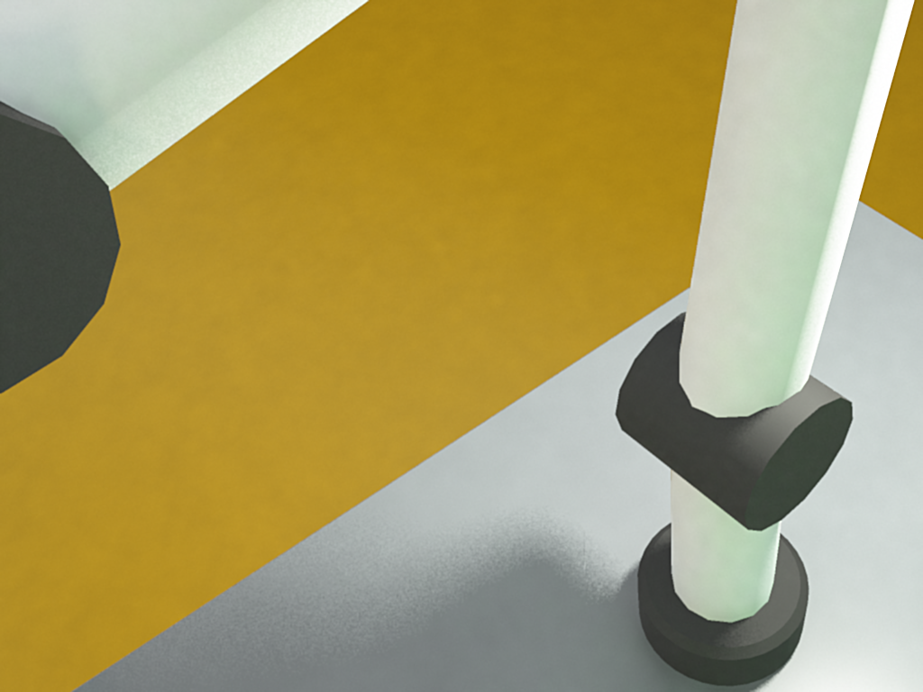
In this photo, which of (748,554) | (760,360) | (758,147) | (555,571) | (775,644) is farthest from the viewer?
(555,571)

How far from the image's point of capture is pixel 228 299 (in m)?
1.858

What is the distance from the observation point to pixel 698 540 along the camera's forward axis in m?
0.436

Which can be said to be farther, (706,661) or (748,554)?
(706,661)

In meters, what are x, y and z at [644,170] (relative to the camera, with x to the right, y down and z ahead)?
(0.323, -0.310, 1.914)

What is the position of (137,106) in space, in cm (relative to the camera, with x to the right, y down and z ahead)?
(-5.8, -4.3, 19.4)

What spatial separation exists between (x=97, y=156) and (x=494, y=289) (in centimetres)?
158.6

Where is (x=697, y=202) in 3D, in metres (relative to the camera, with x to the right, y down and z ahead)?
(0.401, -0.245, 1.841)

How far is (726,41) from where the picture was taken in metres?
2.127

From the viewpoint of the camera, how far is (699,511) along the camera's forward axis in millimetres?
419

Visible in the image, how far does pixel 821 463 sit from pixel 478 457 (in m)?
0.237

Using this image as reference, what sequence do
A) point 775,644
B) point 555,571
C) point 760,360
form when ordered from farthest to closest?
point 555,571
point 775,644
point 760,360

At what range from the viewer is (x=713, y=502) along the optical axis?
1.290 ft

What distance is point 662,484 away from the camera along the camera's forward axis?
0.570 metres

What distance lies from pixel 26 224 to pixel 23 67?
2.7 cm

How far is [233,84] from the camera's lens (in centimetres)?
20.5

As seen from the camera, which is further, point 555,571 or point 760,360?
point 555,571

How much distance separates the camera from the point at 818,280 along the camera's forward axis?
13.15 inches

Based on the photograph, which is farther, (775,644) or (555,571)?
(555,571)

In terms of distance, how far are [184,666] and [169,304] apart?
1.400 metres

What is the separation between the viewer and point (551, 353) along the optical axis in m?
1.669

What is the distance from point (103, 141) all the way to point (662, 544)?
373 mm

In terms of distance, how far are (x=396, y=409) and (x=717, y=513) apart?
49.04 inches
